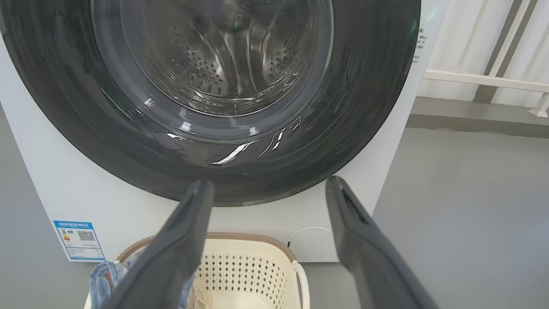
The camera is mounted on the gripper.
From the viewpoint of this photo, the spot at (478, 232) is 752 millimeters away.
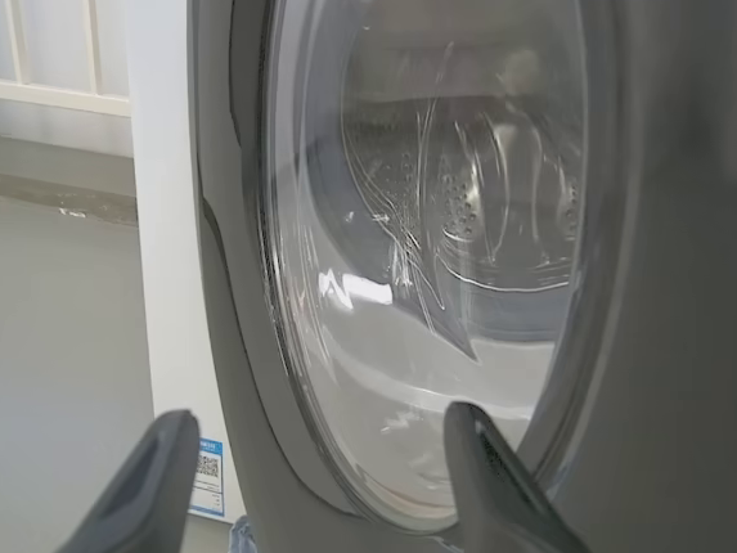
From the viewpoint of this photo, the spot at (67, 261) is 1141 millimeters away.
